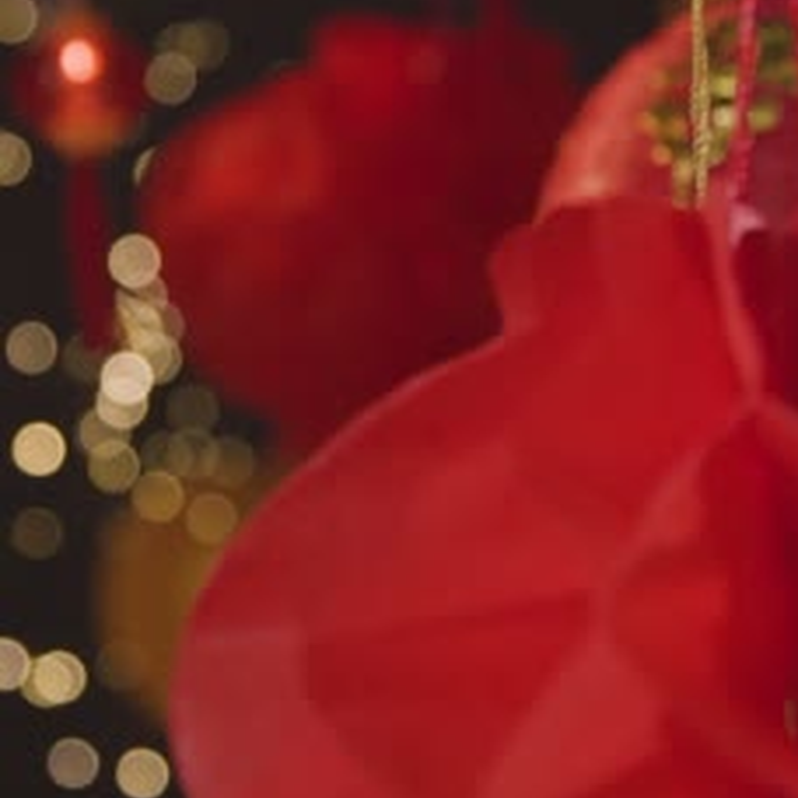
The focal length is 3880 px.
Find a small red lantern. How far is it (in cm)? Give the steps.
Location: (82, 134)
Edges: (78, 12), (96, 344)
Size in pixels = √((96 − 78)² + (344 − 12)²) = 332 px
Physical size ≈ 15.5 cm
Depth = focal length × physical size / size in pixels = 3880 × 15.5 / 332 = 181.1 cm
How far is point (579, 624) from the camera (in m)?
1.02
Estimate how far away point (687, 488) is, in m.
1.01
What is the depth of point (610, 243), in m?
1.03
